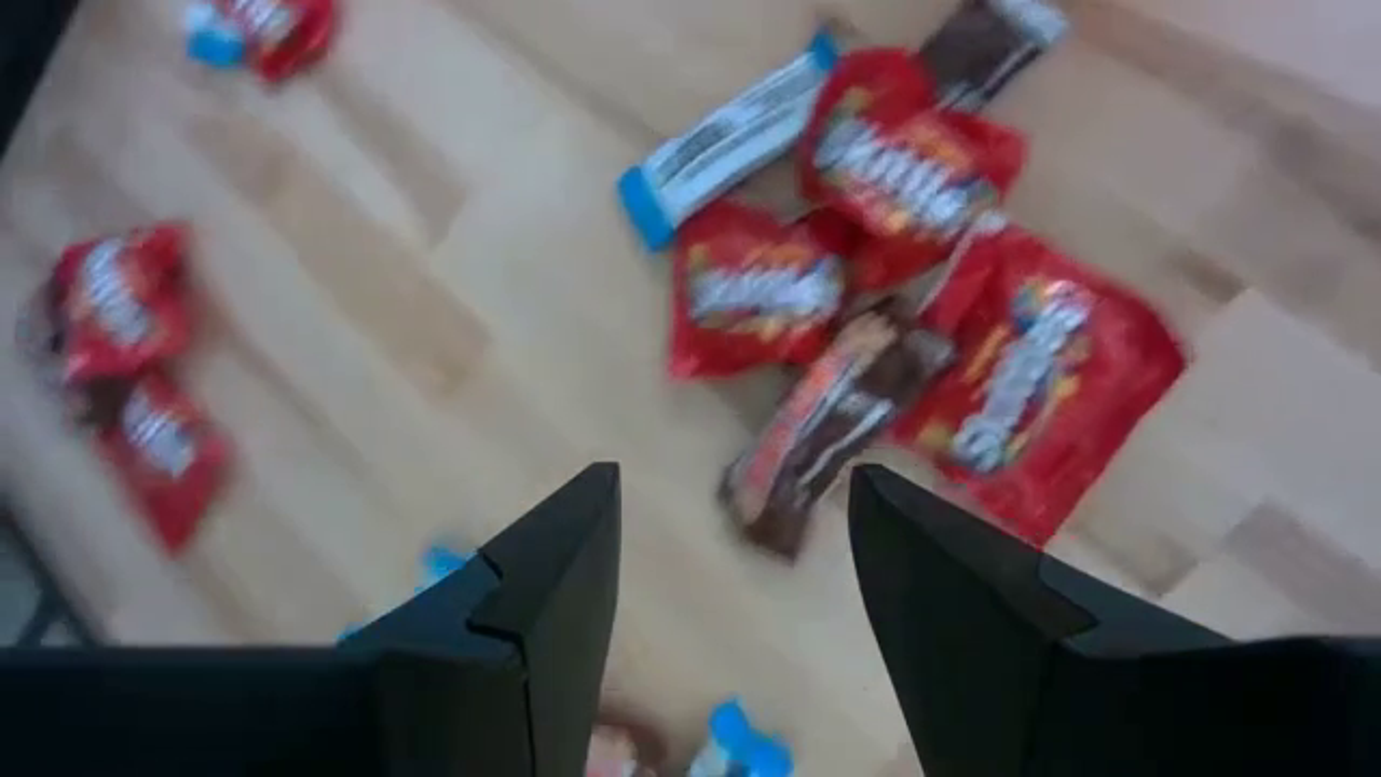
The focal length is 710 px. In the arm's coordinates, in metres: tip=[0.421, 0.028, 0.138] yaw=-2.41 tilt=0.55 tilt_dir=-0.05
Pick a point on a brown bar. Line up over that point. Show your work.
Brown bar: at (831, 443)
Going straight down, the gripper lands at: (880, 448)
Gap right in the image ≈ -0.014 m
Gap up in the image ≈ 0.002 m
Image right, in the arm's axes = (cos(yaw), sin(yaw)) = (cos(-2.41), sin(-2.41)) = (-0.744, -0.668)
Image up, in the arm's axes = (-sin(yaw), cos(yaw)) = (0.668, -0.744)
Move = gap right * image right + gap up * image up = -0.014 * (-0.744, -0.668) + 0.002 * (0.668, -0.744) = (0.012, 0.008) m
Target = tip + move = (0.421, 0.028) + (0.012, 0.008) = (0.433, 0.036) m
Distance to move = sqrt(0.012^2 + 0.008^2) = 0.014 m
Lined up before moving (within 0.02 m)? 0.014 < 0.02, so yes
